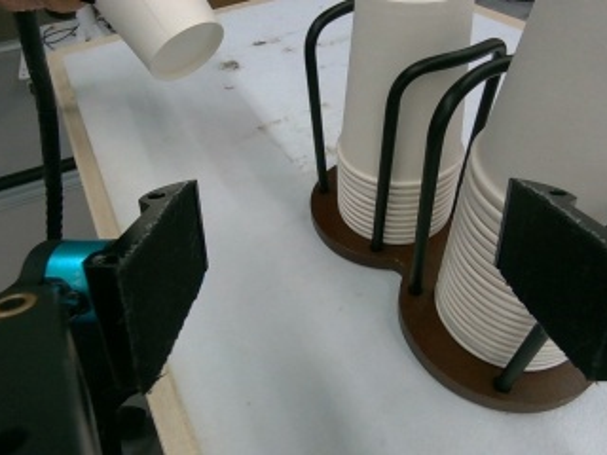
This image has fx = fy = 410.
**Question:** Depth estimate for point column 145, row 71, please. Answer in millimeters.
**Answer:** 489 millimeters.

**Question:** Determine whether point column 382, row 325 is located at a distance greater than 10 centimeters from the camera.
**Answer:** Yes.

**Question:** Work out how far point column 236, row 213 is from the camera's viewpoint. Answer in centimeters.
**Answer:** 30.4 centimeters.

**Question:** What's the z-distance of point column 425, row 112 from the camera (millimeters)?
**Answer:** 194 millimeters.

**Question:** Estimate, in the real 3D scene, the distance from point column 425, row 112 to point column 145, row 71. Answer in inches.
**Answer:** 15.9 inches.

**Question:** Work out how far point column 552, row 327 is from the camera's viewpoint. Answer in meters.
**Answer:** 0.087 meters.

